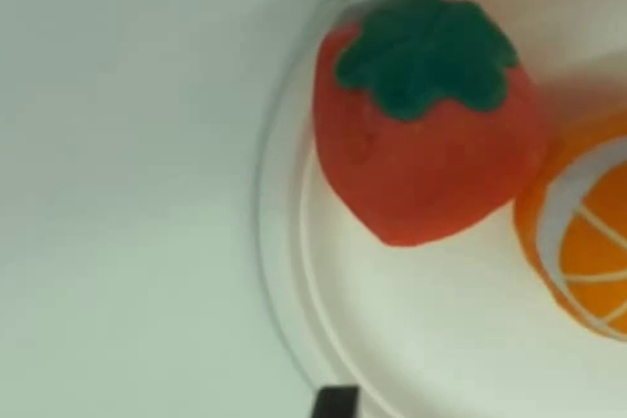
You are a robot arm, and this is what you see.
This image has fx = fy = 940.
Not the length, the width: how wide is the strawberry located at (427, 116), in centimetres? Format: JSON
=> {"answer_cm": 4.8}
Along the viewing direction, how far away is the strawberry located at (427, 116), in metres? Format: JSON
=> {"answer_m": 0.197}
